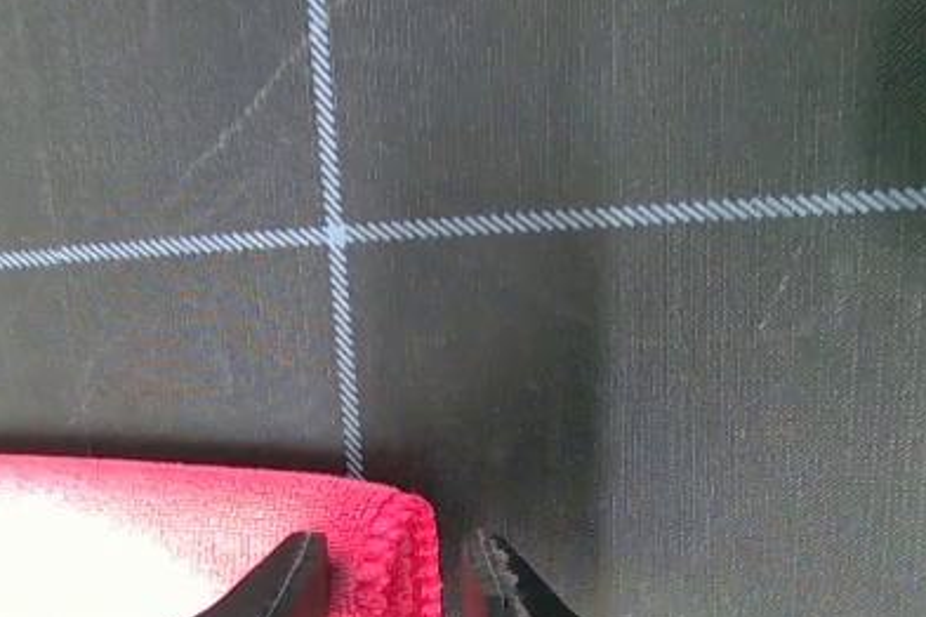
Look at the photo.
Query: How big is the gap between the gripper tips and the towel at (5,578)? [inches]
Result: 3.2
